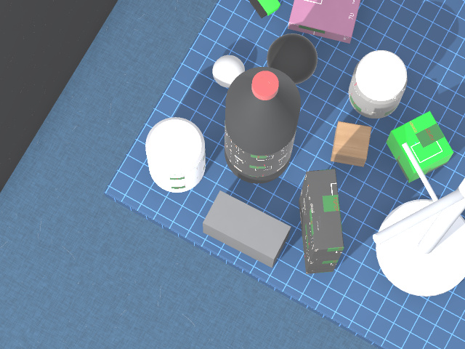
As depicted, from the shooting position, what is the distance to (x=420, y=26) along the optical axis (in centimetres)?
204.0

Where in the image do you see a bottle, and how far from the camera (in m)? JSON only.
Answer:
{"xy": [261, 123], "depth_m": 1.743}

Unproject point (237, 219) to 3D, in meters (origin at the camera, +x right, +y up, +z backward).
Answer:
(0.006, -0.056, -1.913)

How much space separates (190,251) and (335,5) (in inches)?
36.22

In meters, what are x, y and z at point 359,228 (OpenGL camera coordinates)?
(0.165, -0.070, -1.977)

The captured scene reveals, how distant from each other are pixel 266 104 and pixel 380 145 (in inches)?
12.87

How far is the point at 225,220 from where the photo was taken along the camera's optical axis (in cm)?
191.2

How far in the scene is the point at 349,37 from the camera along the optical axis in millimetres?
2010

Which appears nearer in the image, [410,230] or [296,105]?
[296,105]

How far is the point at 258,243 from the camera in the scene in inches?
75.03

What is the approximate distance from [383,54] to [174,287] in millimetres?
1001

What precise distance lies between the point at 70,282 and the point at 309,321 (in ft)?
1.466

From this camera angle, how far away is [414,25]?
204.1cm

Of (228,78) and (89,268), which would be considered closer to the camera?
(228,78)

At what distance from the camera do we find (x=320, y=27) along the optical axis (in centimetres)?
200.9

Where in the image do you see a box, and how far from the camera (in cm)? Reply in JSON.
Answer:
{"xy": [421, 145], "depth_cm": 194.0}

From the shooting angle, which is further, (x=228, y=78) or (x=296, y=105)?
(x=228, y=78)

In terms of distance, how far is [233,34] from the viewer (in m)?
2.035

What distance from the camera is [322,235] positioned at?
5.897ft
